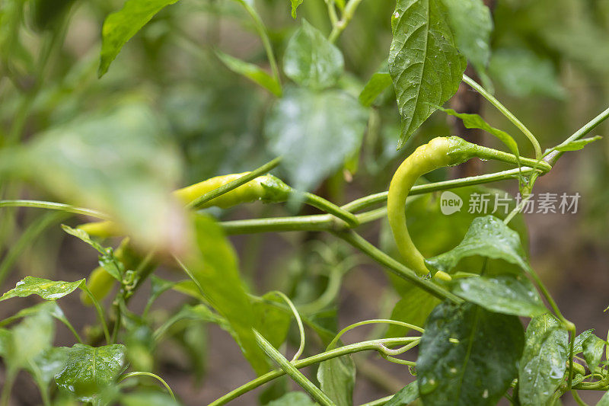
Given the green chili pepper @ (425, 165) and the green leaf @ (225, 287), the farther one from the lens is the green chili pepper.
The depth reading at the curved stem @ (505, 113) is 0.341 metres.
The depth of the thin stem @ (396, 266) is 0.365 metres.
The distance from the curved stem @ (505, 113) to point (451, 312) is 0.091 metres.
